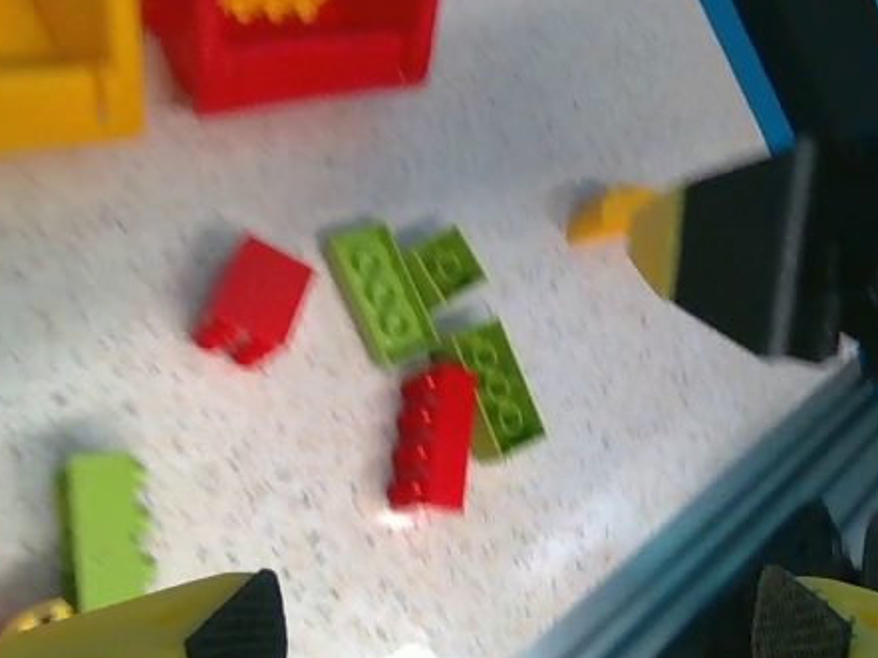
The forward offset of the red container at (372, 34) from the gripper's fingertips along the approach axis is 0.31 meters.
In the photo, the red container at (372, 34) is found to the left of the gripper.
